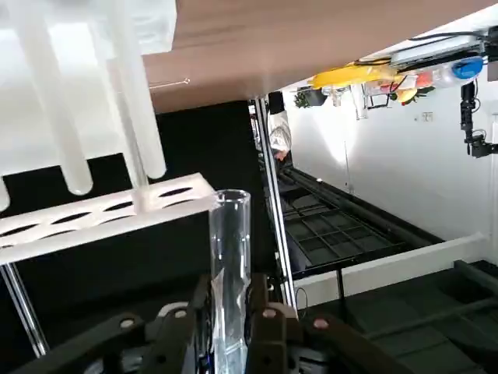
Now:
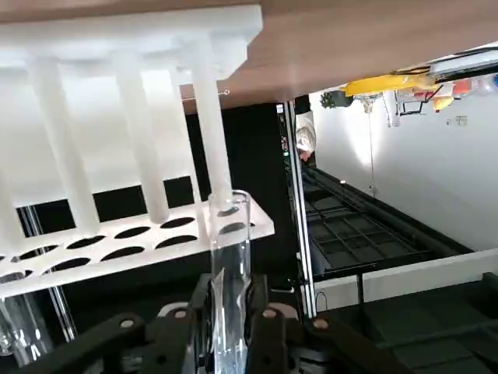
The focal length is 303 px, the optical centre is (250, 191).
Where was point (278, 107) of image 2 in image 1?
[251, 107]
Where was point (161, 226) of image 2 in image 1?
[103, 210]
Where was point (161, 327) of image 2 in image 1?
on the gripper
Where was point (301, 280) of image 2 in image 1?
[280, 278]
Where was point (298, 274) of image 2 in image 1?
[277, 272]
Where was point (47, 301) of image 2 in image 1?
[13, 316]
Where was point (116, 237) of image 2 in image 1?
[53, 223]
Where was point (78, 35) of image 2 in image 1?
out of view
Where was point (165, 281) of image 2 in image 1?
[141, 287]
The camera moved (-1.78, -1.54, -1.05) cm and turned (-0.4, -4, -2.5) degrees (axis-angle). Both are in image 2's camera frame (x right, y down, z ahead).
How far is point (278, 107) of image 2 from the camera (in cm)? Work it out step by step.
Same point in image 1: (251, 107)
Lens distortion: small
With the camera's turn undone = (251, 107) rotated by (0.4, 4, 2.5) degrees = (276, 105)
Disparity in x = 276 − 278 = -2 px, too small to triangulate
Depth ≈ 129.4 cm
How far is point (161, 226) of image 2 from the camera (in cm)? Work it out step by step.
Same point in image 1: (103, 210)
Lens distortion: small
With the camera's turn undone = (103, 210) rotated by (0.4, 4, 2.5) degrees = (128, 202)
Disparity in x = 128 − 161 = -33 px
Pixels from centre = 128 − 250 = -122 px
Depth = (focal length × move right − pixels from centre × move ahead) ÷ disparity = (303 × (-1.78) − (-122) × (-1.05)) ÷ (-33) = (-539.34 − 128.1) ÷ (-33) = -667.44 ÷ (-33) = 20.2 cm
